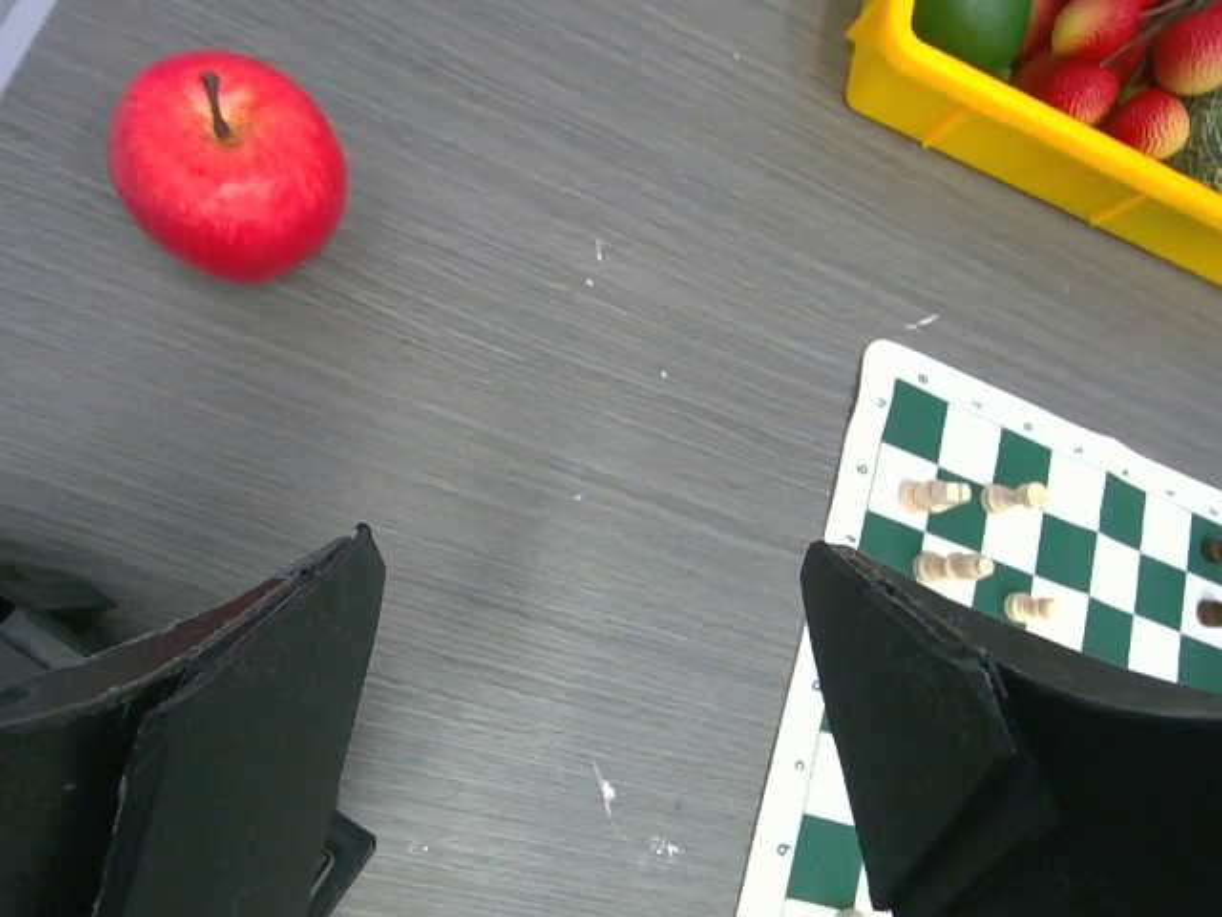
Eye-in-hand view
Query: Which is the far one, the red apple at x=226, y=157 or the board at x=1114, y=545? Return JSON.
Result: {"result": "board"}
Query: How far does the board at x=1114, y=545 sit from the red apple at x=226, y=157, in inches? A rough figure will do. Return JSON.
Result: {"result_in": 19}
